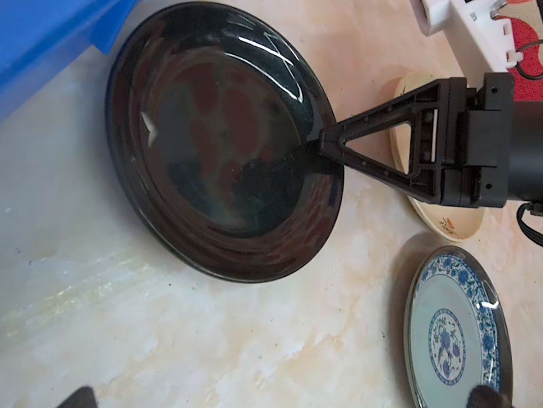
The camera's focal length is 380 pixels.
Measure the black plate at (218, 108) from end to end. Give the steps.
Real size ≈ 14.4 cm
Edge pixels: (200, 2), (247, 281)
Size in pixels = √((247 − 200)² + (281 − 2)²) = 283 px
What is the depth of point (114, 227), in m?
0.178
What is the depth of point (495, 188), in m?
0.195
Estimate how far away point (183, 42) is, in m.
0.210
